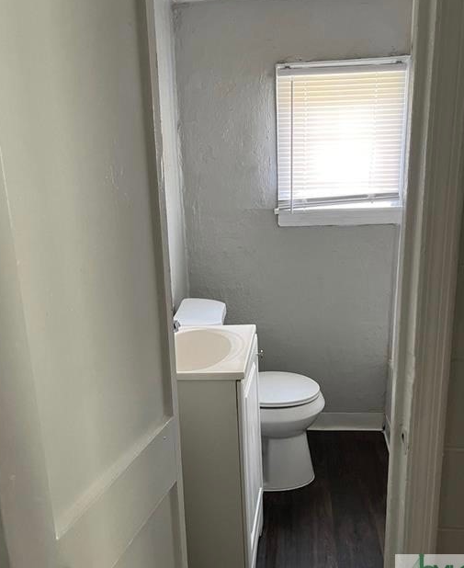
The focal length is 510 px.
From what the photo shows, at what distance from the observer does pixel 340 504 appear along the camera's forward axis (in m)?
2.31

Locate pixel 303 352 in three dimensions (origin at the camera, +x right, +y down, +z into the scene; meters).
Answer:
(0.40, 0.38, 2.81)

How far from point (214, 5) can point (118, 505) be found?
228cm

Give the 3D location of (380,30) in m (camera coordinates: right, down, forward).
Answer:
(0.70, -1.19, 2.36)

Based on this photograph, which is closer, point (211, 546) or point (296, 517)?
point (211, 546)

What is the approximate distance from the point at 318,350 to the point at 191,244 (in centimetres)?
91

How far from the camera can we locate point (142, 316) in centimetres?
97

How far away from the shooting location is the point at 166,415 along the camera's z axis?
3.57 feet

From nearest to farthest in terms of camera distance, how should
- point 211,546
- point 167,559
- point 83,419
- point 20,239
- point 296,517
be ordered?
point 20,239 < point 83,419 < point 167,559 < point 211,546 < point 296,517

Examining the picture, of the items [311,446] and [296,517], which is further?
[311,446]

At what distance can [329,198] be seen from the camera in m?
2.59

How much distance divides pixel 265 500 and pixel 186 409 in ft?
3.27

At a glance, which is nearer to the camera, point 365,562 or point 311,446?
point 365,562

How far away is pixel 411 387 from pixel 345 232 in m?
1.78

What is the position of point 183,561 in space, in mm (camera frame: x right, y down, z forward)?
(-112, 637, 1182)

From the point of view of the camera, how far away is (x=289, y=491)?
2.41 metres

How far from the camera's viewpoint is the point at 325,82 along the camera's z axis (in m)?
2.44

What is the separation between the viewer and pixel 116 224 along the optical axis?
0.86 meters

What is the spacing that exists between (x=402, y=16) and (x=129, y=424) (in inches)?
89.8

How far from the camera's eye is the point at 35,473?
661 mm

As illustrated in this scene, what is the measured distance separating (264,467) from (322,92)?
5.95 feet

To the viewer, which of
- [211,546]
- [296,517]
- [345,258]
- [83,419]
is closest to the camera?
[83,419]

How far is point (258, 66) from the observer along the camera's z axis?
244 centimetres
